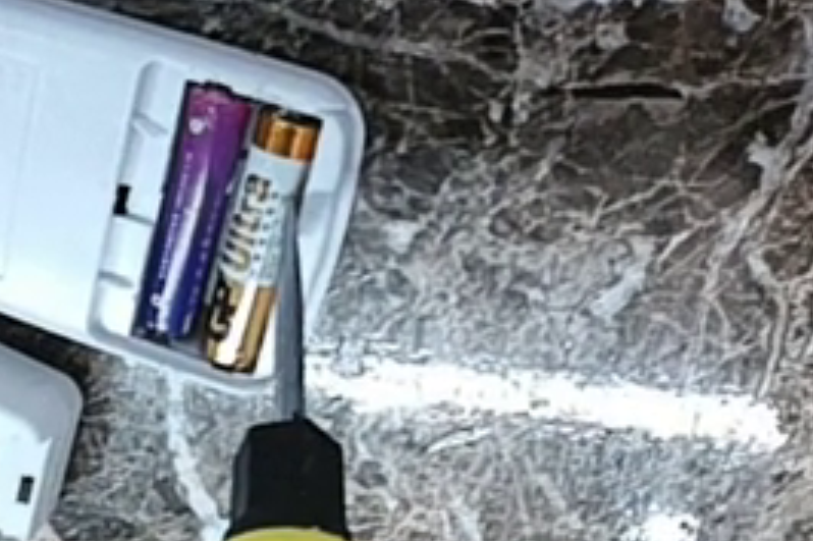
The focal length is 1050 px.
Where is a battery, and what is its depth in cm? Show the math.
Position in the image: (288, 139)
Opposite edges: (223, 369), (291, 115)
Apparent size = sqrt((291 - 223)^2 + (369 - 115)^2) = 263 px
Real size ≈ 4.3 cm
Distance from the camera = focal length * real size / apparent size = 1050 * 4.3 / 263 = 17.2 cm
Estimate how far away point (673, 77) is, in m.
0.154
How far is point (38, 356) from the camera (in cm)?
19.4
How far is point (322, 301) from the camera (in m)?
0.177
